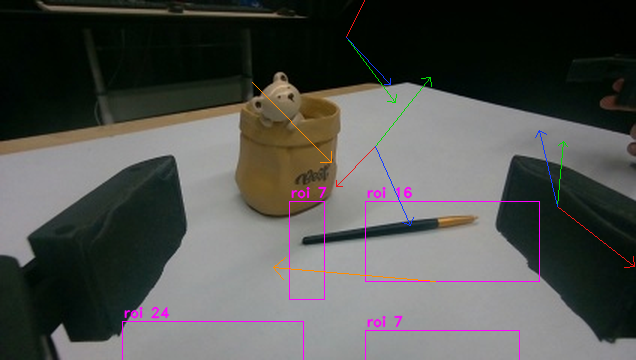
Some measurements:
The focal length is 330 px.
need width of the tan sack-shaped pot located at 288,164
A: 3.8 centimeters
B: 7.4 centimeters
B
